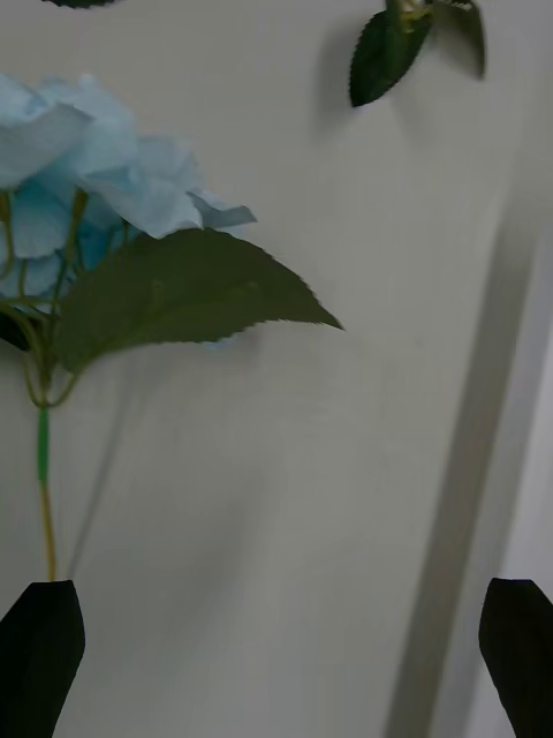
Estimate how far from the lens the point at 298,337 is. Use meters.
~0.225 m
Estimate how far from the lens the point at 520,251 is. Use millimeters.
~236 mm
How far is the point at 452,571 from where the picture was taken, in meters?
~0.227 m
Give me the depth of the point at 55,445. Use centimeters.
~21.4 cm
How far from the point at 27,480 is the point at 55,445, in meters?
~0.021 m
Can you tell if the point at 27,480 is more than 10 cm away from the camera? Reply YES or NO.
YES
